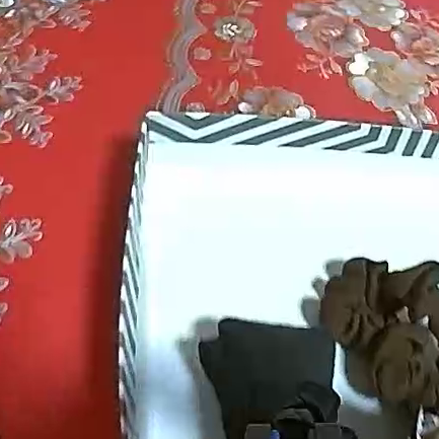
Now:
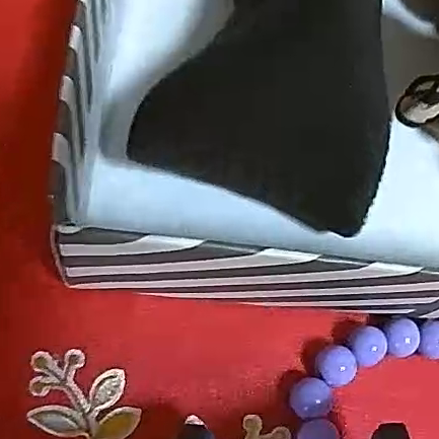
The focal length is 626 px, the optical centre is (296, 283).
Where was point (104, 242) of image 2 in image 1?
out of view
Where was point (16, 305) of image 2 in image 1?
out of view
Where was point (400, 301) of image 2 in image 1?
out of view
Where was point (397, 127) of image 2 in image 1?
out of view
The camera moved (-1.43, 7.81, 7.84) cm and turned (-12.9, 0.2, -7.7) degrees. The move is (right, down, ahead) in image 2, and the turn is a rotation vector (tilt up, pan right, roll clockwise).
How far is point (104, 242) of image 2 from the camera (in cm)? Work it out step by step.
Same point in image 1: out of view, so can't triangulate
Estimated depth ≈ 10.4 cm
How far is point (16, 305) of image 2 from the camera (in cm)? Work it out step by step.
Same point in image 1: out of view, so can't triangulate
Estimated depth ≈ 13.0 cm
